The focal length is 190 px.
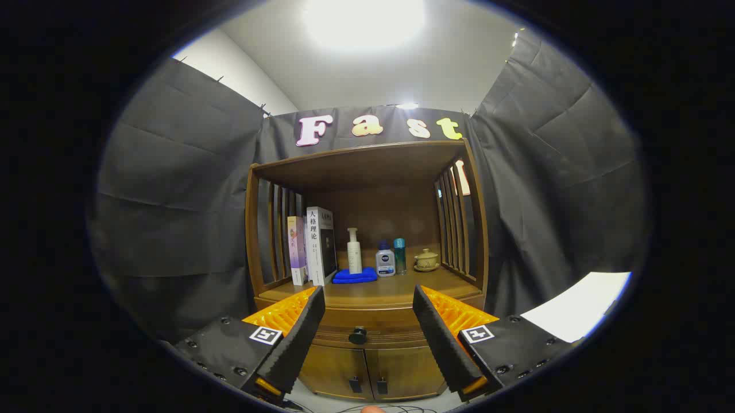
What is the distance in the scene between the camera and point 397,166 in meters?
0.52

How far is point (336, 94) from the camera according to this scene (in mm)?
2361

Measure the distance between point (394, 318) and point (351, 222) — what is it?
45.9 centimetres

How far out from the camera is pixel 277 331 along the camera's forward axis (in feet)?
0.22

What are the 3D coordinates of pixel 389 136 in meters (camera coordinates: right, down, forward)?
(0.143, -0.746, 1.458)

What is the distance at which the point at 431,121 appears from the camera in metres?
1.55

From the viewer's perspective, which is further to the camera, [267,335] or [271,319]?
[271,319]

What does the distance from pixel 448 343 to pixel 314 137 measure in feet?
5.14

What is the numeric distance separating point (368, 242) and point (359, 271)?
0.500 feet

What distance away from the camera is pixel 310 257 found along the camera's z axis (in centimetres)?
51.2

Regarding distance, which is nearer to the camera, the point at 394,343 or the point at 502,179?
the point at 394,343

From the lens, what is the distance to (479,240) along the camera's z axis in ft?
1.19

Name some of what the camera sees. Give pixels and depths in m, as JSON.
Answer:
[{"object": "wooden cabinet", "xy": [367, 321], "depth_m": 0.335}]

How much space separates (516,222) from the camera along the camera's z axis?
2.917 feet

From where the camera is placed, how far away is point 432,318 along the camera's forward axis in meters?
0.10

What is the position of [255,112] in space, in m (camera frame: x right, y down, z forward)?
(-1.006, -0.998, 1.146)

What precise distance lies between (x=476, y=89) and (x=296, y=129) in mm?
2485

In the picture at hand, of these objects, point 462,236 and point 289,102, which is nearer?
point 462,236
